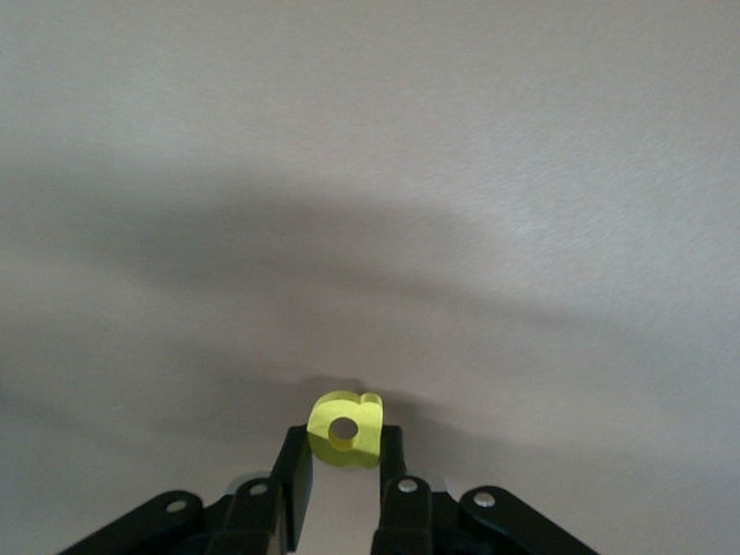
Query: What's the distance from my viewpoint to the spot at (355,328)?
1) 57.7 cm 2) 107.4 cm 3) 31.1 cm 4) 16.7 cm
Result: 4
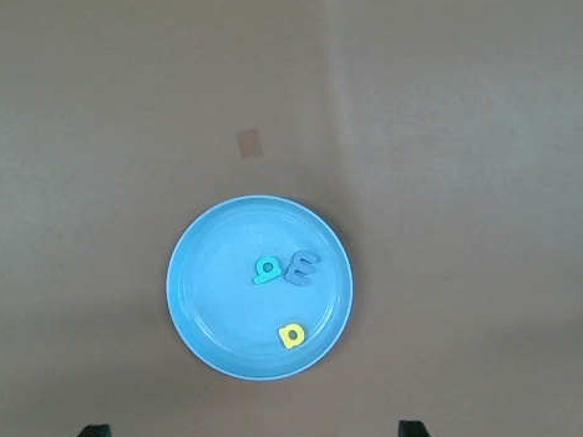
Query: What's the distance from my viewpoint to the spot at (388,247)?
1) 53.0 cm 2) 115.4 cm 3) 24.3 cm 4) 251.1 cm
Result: 1
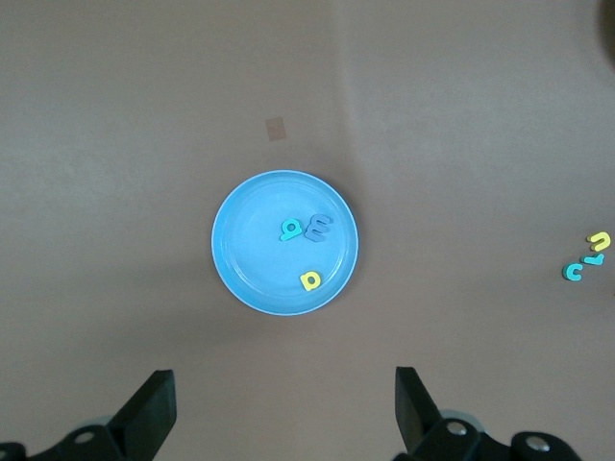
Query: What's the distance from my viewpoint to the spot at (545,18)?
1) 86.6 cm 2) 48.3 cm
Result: 2
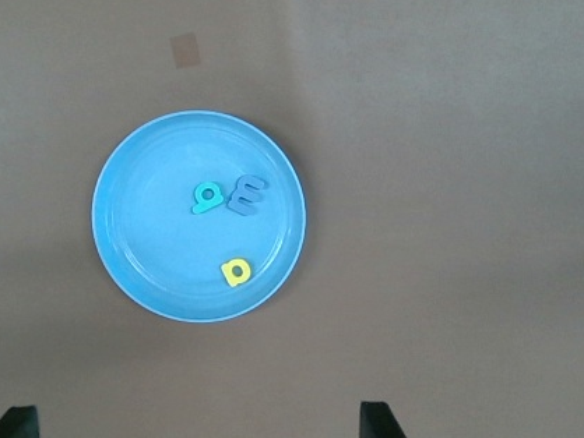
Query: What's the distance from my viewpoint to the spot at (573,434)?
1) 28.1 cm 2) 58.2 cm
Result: 2
